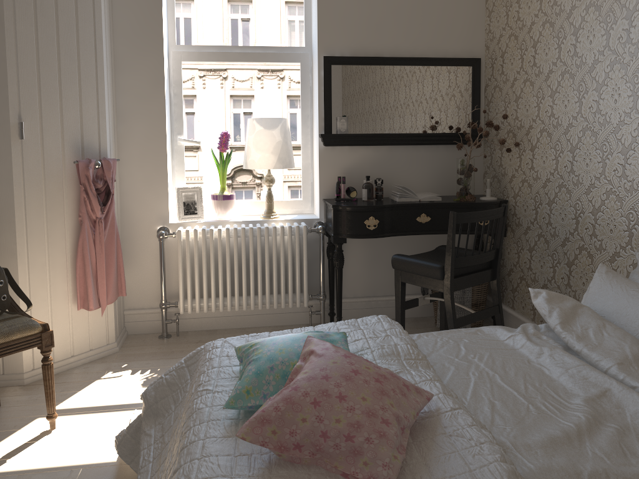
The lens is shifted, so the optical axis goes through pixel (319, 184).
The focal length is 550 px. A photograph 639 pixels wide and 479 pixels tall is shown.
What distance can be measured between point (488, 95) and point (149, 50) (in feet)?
7.14

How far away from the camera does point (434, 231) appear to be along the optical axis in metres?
3.32

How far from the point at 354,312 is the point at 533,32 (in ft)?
6.70

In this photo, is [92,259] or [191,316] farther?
[191,316]

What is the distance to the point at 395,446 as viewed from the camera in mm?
1153

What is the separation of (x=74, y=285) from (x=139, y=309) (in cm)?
58

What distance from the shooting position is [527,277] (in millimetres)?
3190

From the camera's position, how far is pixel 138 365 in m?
2.97

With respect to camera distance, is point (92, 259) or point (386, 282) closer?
point (92, 259)

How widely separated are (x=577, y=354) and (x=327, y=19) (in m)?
2.45

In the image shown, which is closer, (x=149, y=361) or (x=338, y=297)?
(x=149, y=361)

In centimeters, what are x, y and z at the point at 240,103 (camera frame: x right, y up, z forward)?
(-53, 54, 370)

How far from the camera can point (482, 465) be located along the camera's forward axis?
1116 mm

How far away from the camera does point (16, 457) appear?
83.3 inches

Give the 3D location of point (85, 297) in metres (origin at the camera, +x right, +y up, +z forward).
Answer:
(-1.25, -0.61, 2.94)

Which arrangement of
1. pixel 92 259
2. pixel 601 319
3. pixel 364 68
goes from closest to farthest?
pixel 601 319, pixel 92 259, pixel 364 68

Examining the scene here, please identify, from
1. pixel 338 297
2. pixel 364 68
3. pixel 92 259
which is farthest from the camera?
pixel 364 68

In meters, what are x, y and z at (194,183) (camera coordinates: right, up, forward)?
(-0.84, 0.00, 3.70)

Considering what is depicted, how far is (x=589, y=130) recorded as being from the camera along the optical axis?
260cm

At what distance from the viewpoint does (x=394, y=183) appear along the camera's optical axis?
3.58m

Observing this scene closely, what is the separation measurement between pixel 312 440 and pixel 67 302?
2200mm

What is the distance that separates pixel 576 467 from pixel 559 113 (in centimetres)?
204

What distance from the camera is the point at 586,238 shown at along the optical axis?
264cm
